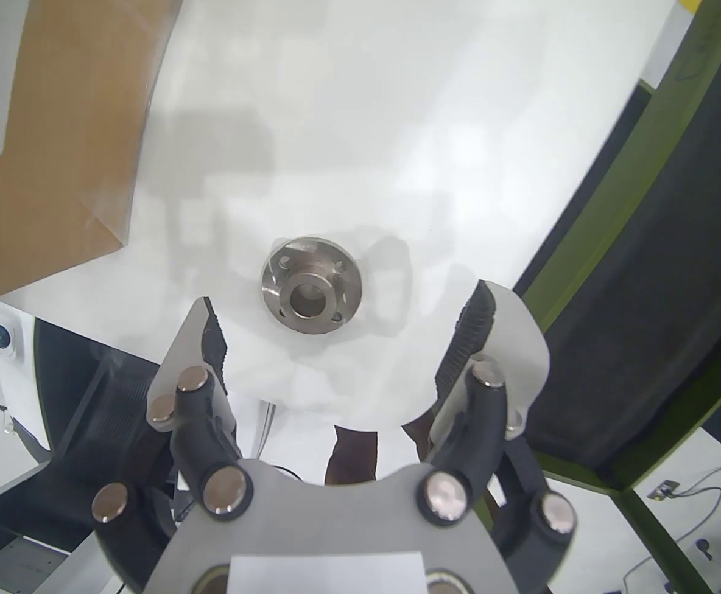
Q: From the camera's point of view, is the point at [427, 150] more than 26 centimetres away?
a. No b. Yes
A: a
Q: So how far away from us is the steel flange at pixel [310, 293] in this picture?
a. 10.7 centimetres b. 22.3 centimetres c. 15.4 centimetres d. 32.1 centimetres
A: c
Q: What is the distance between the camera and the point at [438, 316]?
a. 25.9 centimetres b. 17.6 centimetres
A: b
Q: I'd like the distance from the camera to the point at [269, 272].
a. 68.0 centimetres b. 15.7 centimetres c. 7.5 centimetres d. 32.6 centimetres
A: b
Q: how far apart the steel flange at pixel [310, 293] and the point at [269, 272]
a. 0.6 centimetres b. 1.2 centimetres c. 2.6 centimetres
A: c
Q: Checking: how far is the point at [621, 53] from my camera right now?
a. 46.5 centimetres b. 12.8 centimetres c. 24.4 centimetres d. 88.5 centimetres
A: b
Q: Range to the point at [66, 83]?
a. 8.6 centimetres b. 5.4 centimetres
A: a
